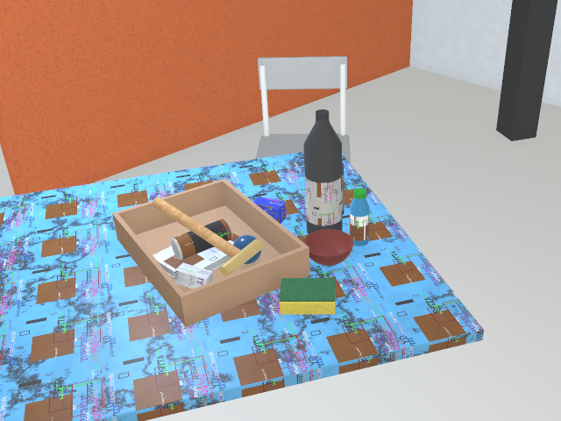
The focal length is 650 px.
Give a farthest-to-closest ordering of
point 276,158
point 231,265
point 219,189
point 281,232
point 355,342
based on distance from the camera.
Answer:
1. point 276,158
2. point 219,189
3. point 281,232
4. point 231,265
5. point 355,342

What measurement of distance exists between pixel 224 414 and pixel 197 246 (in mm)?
1058

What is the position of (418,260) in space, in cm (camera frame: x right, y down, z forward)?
(31.5, 11.5, 147.9)

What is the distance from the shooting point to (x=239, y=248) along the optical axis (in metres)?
1.46

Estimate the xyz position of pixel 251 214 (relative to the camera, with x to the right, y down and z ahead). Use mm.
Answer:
(-72, 10, 1607)

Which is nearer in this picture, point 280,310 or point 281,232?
point 280,310

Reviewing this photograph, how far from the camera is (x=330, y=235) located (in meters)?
1.53

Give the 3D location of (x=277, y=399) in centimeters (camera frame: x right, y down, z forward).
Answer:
(-1.1, 68.2, 236.8)

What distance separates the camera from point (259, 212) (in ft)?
5.13

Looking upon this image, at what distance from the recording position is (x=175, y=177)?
1.90m

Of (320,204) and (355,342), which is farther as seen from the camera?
(320,204)

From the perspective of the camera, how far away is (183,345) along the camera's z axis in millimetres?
1279

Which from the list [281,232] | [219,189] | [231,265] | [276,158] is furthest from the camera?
[276,158]

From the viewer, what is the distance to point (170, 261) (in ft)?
4.89

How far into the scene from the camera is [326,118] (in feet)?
4.76

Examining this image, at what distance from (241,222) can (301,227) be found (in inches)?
6.12

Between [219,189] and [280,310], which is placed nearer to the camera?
[280,310]

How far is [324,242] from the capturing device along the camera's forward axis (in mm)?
1533

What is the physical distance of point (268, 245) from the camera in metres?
1.56

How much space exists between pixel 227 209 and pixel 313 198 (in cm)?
29.0

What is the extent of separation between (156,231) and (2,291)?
14.64 inches

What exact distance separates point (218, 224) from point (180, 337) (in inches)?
12.11

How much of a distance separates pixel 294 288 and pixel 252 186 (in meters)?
0.54
